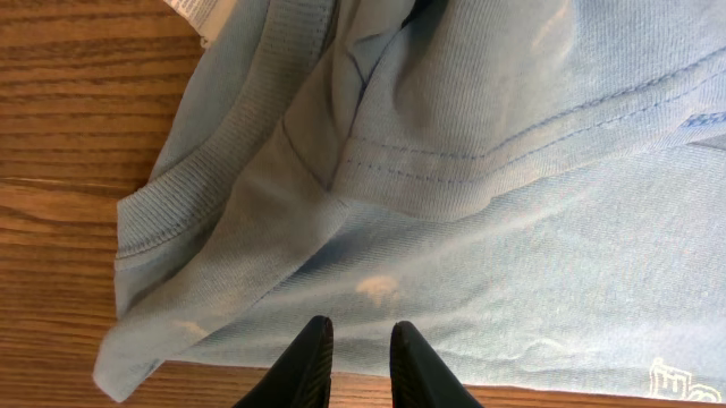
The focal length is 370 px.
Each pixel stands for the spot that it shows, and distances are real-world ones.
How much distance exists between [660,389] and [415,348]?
0.160m

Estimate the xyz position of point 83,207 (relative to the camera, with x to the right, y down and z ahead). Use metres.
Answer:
(-0.096, 0.001, 0.124)

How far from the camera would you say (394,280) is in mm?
134

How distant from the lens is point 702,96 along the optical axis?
0.355ft

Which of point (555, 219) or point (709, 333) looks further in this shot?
point (709, 333)

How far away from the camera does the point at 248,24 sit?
4.08 inches

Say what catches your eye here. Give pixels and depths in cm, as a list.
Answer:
- shirt (512, 227): 12.7 cm

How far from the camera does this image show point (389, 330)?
0.143m

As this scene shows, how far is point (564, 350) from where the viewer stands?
15.1 centimetres

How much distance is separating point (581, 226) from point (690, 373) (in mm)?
98

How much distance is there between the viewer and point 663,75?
10.4 centimetres

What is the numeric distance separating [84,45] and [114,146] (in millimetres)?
30

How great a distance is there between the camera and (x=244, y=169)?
113 millimetres

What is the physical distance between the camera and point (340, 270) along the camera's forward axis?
0.130 metres

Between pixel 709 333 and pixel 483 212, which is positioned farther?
pixel 709 333

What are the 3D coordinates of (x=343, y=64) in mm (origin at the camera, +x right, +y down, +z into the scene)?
(-6, -38, 99)

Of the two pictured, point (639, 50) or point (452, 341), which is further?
point (452, 341)

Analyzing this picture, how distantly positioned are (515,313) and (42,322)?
0.599 feet
